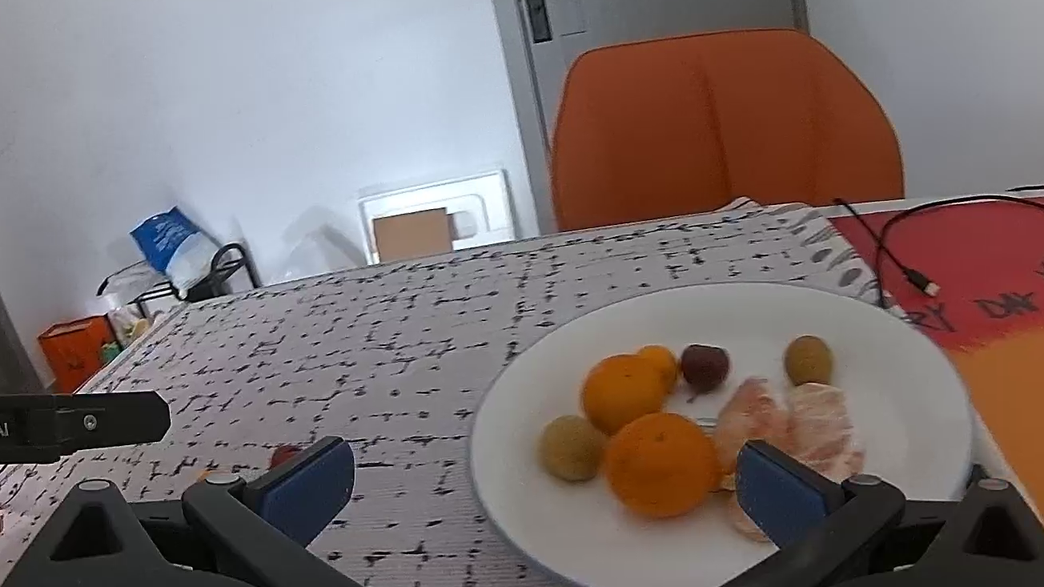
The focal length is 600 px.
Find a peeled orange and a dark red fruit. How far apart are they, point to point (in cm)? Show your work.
Peeled orange: pixel (805, 424), depth ~ 23.2 cm
Dark red fruit: pixel (705, 366), depth ~ 28.4 cm
Difference across the image ~ 3.7 cm
Depth difference = 28.4 - 23.2 = 5.2 cm
Distance = sqrt(difference across the image**2 + depth difference**2) = sqrt(3.7**2 + 5.2**2) = 6.4 cm
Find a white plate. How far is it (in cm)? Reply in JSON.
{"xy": [917, 412], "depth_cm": 20.9}
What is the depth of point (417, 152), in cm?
176.9
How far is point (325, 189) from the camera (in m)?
1.833
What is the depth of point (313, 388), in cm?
36.8
